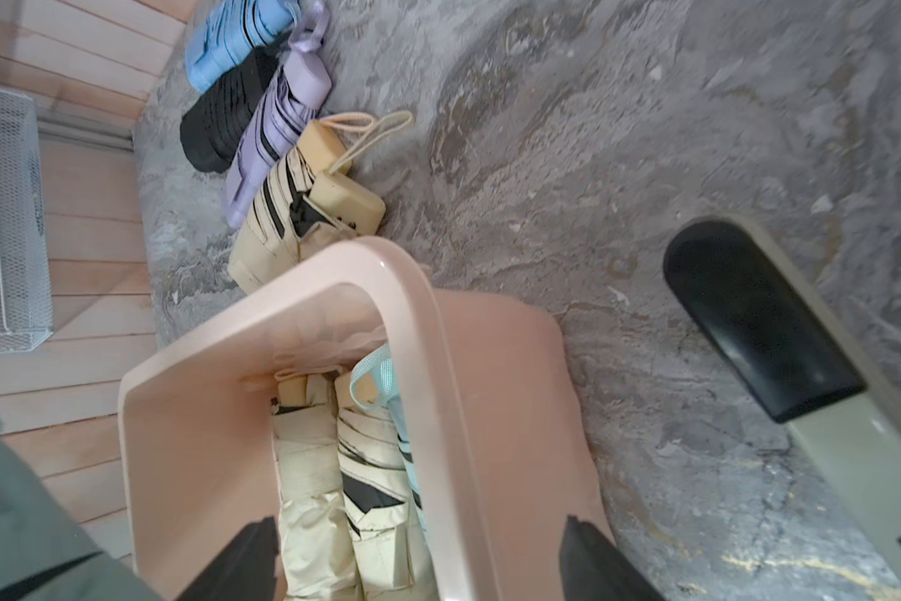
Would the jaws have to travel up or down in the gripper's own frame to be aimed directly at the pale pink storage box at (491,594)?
down

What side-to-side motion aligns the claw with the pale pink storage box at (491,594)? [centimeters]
right: 1.7

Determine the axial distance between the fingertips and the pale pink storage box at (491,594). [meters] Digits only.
0.005

